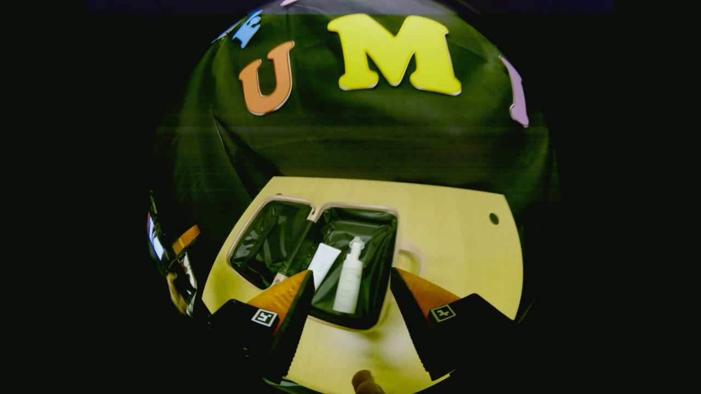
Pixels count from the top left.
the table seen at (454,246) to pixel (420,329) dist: 41.3 centimetres.
